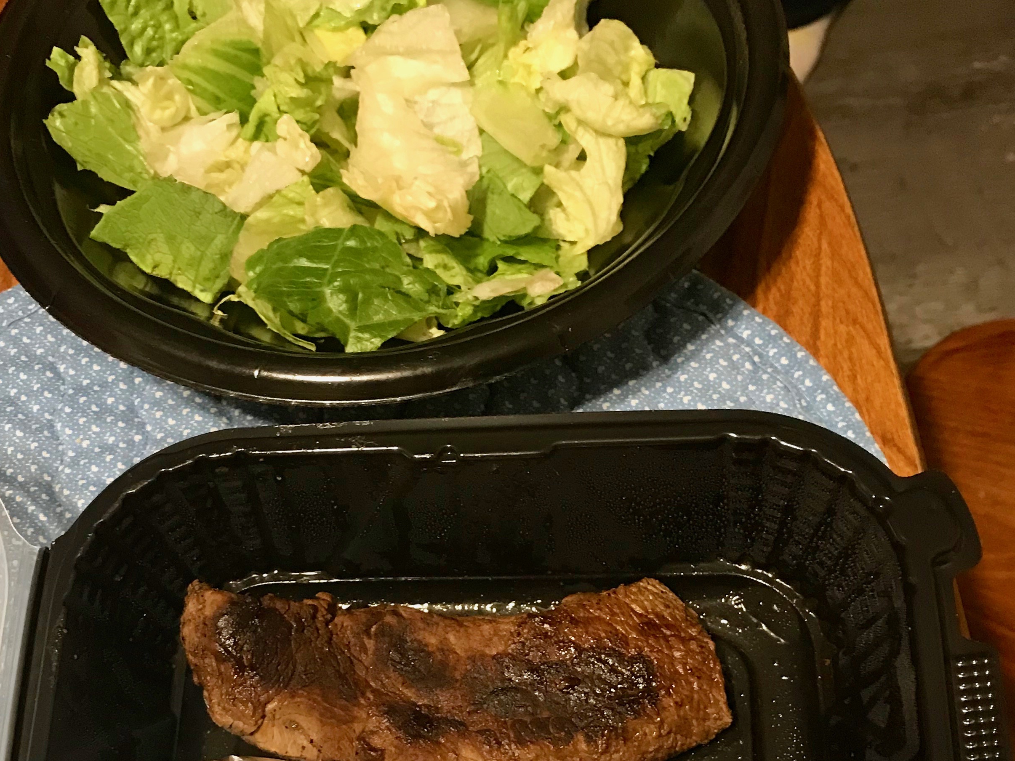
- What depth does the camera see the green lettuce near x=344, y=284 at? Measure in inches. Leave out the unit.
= 15.8
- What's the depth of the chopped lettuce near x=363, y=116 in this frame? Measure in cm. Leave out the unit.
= 41.8
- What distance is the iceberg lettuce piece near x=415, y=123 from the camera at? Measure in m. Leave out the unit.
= 0.415
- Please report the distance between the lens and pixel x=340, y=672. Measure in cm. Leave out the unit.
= 41.1
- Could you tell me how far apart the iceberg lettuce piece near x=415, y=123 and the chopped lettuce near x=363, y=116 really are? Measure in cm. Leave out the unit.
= 1.4
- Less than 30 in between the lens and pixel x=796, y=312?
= Yep.
